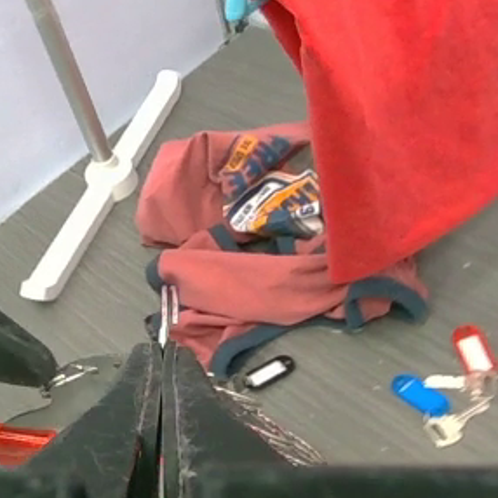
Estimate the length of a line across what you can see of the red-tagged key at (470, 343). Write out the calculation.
Real size ≈ 4.4 cm
Opposite edges: (461, 325), (485, 374)
Apparent size = √((485 - 461)² + (374 - 325)²) = 55 px
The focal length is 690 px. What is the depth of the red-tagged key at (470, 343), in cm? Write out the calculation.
Depth = focal length · real size / apparent size = 690 · 4.4 / 55 = 55.2 cm
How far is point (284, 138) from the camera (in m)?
0.657
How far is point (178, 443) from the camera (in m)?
0.090
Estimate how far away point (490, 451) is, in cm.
49.5
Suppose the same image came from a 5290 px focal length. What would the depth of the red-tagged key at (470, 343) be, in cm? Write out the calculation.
Depth = focal length · real size / apparent size = 5290 · 4.4 / 55 = 423.2 cm
